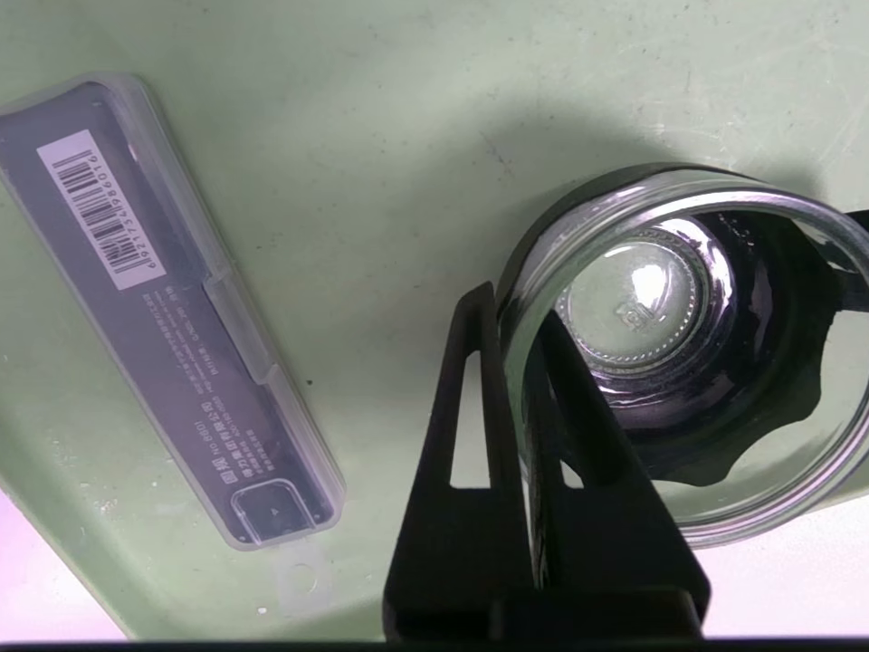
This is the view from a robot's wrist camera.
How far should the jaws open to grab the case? I'd say 3.7 centimeters.
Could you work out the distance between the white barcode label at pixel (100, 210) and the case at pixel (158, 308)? Close to 2.5 centimeters.
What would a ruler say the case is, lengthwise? It comes to about 12.4 centimeters.
